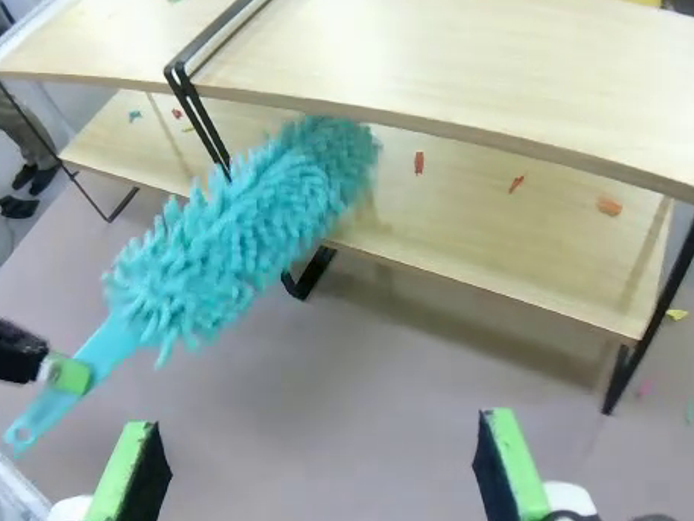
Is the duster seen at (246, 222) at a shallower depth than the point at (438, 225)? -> Yes.
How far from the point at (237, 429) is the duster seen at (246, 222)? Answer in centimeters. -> 29.2
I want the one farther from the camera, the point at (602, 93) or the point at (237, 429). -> point at (237, 429)
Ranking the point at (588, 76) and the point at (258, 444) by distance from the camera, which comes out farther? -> point at (258, 444)
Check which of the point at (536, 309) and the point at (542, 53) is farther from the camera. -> point at (536, 309)
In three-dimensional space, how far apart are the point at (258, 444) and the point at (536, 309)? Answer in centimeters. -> 34.3
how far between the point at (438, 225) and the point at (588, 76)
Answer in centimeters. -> 21.6
